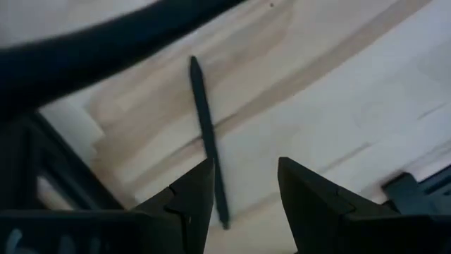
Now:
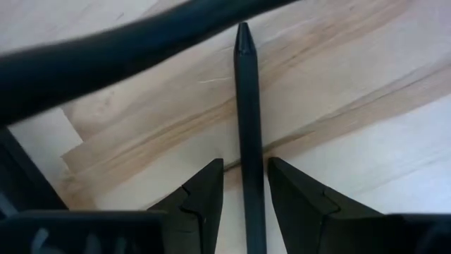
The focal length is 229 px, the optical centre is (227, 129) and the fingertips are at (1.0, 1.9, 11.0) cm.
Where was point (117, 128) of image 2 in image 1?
[125, 123]
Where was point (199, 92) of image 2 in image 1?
[173, 95]
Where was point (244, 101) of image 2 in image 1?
[198, 100]
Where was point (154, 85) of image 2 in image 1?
[145, 94]
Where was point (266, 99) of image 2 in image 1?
[213, 95]
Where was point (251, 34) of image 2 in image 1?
[197, 60]
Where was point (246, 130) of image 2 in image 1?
[201, 115]
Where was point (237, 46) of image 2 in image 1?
[190, 68]
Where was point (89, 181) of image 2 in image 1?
[110, 159]
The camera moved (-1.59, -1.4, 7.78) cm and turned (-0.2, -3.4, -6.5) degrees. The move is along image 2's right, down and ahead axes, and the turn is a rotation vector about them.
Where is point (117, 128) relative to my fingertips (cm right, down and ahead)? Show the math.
Same point in image 1: (125, 123)
Lens distortion: small
Without the rotation = (125, 123) rotated by (0.2, 3.4, 6.5) degrees = (142, 112)
Parallax in x = 142 - 117 = 25 px
Pixels from centre = 142 - 227 = -85 px
Depth = (focal length * move right - pixels from centre * move ahead) / parallax = (229 * (-1.59) - (-85) * 7.78) / 25 = (-364.11 - (-661.3)) / 25 = 297.19 / 25 = 11.9 cm
Right of the camera = (x - centre x) * depth / focal length = (117 - 227) * 11.9 / 229 = -5.7 cm
Down from the camera = (y - centre y) * depth / focal length = (128 - 129) * 11.9 / 229 = -0.1 cm
Offset = (right, down, depth) - fingertips = (-5.7, -0.1, 11.9) - (1.0, 1.9, 11.0) = (-6.7, -2.0, 0.9) cm
Between the fingers? no
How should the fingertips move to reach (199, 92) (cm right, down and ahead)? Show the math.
Same point in image 1: (173, 95)
Lens distortion: small
Without the rotation = (173, 95) rotated by (0.2, 3.4, 6.5) degrees = (191, 90)
Parallax in x = 191 - 199 = -8 px, too small to triangulate
Estimated depth: about 10.3 cm
Right of the camera = (x - centre x) * depth / focal length = (199 - 227) * 10.3 / 229 = -1.3 cm
Down from the camera = (y - centre y) * depth / focal length = (92 - 129) * 10.3 / 229 = -1.7 cm
Offset = (right, down, depth) - fingertips = (-1.3, -1.7, 10.3) - (1.0, 1.9, 11.0) = (-2.3, -3.6, -0.7) cm
Between the fingers? no
